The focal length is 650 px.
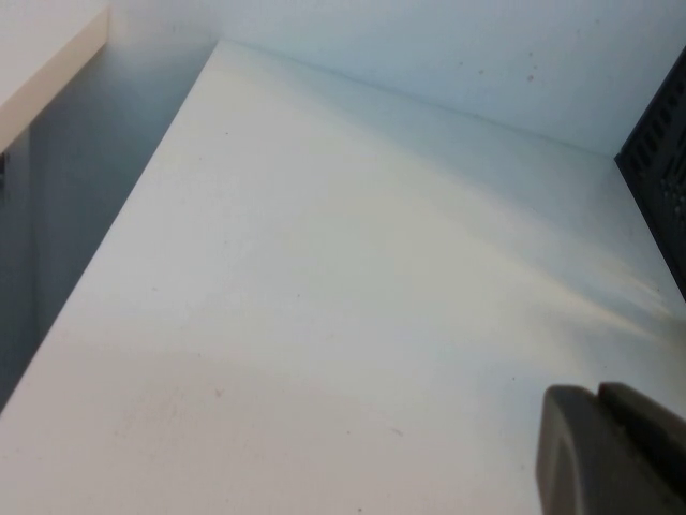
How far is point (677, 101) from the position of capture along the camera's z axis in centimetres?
58.5

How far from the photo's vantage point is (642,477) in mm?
81

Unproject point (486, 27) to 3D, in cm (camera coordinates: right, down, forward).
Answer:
(12.7, -21.2, 56.8)

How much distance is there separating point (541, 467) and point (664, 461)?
2.9cm

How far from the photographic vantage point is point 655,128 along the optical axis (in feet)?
1.996

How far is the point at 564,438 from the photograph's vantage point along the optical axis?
0.321 ft

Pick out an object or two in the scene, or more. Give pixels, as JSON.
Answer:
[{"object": "stand", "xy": [659, 161]}]

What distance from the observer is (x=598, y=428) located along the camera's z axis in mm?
93

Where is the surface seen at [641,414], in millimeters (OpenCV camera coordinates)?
(45, 21, 97)

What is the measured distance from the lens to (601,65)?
59.4 centimetres

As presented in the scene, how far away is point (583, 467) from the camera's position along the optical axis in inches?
3.35

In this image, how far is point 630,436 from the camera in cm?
9.2
